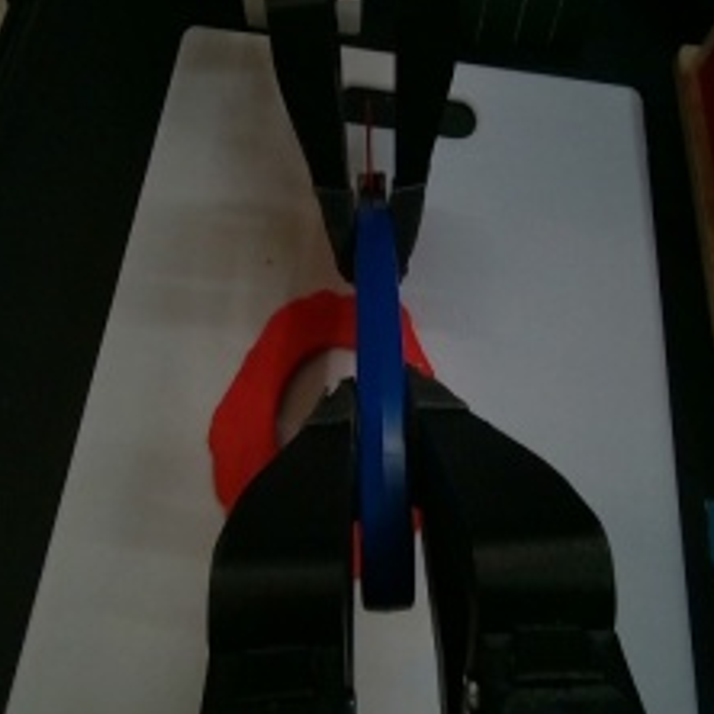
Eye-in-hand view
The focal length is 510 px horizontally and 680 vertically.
Seen from the camera, pixel [94, 262] lies at a depth of 10 inches.
Relative to the camera, the dough at [274, 390] sits at a depth of 9 inches.
Pixel [403, 635] is at a depth of 8 inches.
From the lens, pixel [123, 635] is about 8 inches away.
Looking through the camera, pixel [175, 390] is about 9 inches away.
From the viewpoint of this photo, pixel [619, 471] is 9 inches away.
The camera sees pixel [387, 628] at a depth of 8 inches.
Pixel [435, 432] has a depth from the camera of 4 inches.
